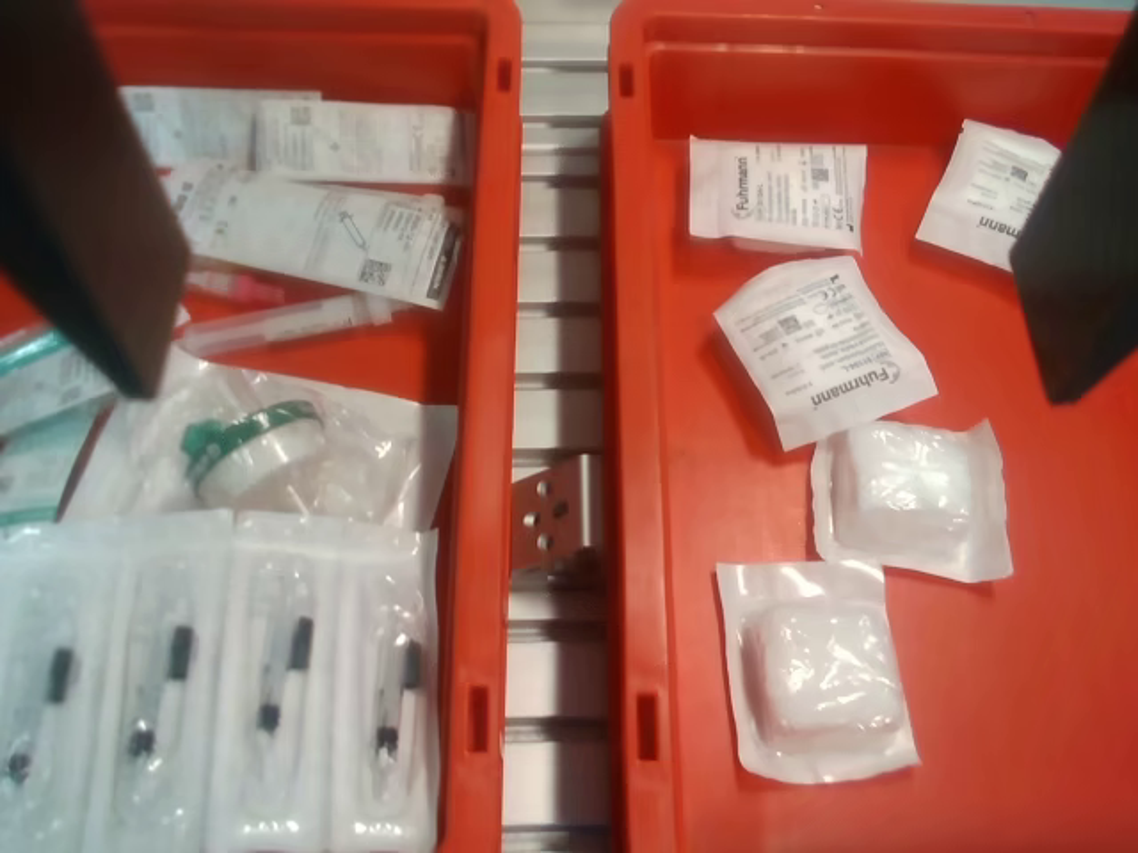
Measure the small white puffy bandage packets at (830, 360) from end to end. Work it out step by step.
Actual size ≈ 8.3 cm
Edge pixels: (780, 266), (864, 424)
Size in pixels = √((864 − 780)² + (424 − 266)²) = 179 px
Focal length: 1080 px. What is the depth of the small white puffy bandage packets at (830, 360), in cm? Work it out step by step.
Depth = focal length × actual size / size in pixels = 1080 × 8.3 / 179 = 50.1 cm
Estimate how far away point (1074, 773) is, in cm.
42.7
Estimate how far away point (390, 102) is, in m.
0.555
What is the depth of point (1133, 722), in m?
0.437
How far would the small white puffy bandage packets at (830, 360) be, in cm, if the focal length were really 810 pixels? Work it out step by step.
Depth = focal length × actual size / size in pixels = 810 × 8.3 / 179 = 37.6 cm
